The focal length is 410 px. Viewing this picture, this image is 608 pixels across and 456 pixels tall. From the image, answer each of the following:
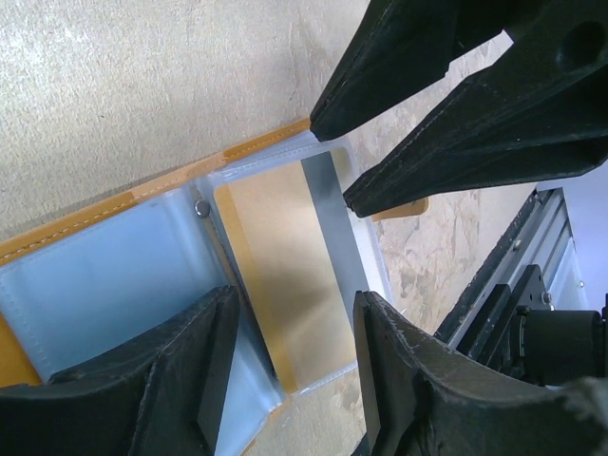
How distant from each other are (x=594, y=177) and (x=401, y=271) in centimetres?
43.3

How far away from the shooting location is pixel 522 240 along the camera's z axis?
1.457 ft

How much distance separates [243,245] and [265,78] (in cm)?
8.3

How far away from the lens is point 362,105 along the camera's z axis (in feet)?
0.48

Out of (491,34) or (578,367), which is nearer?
(491,34)

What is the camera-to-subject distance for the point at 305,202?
0.16 metres

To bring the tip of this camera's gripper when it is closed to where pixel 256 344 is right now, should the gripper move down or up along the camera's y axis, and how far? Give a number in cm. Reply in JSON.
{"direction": "down", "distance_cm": 2.0}

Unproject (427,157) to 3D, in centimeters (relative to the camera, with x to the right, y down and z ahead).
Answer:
(3.5, -2.0, 11.4)

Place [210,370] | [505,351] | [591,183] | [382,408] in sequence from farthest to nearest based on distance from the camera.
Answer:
[591,183] > [505,351] > [210,370] > [382,408]

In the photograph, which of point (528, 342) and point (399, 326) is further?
point (528, 342)

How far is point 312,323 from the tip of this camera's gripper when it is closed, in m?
0.02

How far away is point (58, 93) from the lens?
124 mm

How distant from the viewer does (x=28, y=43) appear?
12.0 cm

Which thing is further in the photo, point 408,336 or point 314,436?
point 314,436

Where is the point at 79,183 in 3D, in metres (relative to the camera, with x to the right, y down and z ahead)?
(-0.068, -0.013, 0.126)

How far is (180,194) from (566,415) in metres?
0.13

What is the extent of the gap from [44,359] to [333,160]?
11.3 centimetres

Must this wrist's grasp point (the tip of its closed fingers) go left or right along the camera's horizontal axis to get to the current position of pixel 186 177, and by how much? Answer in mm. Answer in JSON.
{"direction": "left", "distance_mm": 39}

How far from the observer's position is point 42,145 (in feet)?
0.39

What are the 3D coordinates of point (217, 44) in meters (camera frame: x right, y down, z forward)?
(-0.036, -0.075, 0.169)

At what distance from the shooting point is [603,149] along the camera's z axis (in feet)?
0.40

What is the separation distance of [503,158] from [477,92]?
0.135 feet

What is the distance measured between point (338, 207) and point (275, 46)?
8.7 centimetres

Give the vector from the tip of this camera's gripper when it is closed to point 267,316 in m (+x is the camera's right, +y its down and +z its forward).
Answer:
(-0.011, 0.008, 0.007)

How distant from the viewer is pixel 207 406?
107 millimetres

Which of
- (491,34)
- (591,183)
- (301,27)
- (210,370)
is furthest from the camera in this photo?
(591,183)

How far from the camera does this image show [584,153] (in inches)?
4.99
